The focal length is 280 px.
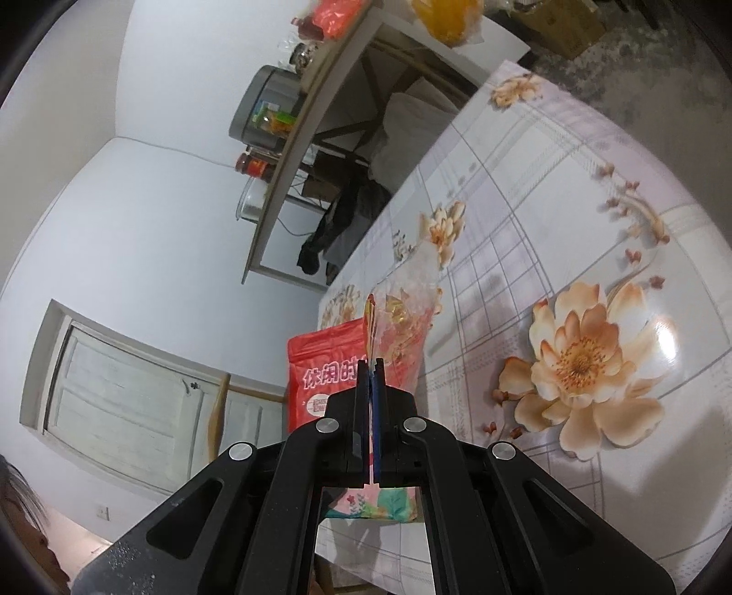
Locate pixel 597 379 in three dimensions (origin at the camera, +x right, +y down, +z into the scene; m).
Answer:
(0.132, 0.046, 0.123)

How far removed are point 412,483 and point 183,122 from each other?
2.67 meters

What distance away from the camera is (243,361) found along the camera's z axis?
1.48 meters

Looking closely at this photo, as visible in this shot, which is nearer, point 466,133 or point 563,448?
point 563,448

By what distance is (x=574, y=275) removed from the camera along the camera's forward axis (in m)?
0.16

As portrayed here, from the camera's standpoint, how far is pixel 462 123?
1.127 feet

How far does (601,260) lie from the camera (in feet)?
0.45

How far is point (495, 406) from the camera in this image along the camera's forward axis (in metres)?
0.19

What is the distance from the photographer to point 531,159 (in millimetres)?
211

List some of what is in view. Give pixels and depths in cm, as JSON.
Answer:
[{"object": "shelf", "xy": [320, 105], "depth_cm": 56.8}]

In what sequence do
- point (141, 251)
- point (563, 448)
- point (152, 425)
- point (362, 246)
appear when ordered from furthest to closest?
point (141, 251) > point (152, 425) > point (362, 246) > point (563, 448)

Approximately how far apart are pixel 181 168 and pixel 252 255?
1.65 m

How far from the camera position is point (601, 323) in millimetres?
129

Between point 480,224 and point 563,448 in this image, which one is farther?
point 480,224

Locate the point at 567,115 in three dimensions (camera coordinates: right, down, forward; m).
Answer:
(0.186, -0.178, 0.177)

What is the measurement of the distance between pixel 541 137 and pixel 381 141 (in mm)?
1058

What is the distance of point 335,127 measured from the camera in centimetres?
146.7

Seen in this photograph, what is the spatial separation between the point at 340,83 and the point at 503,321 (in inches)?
25.51
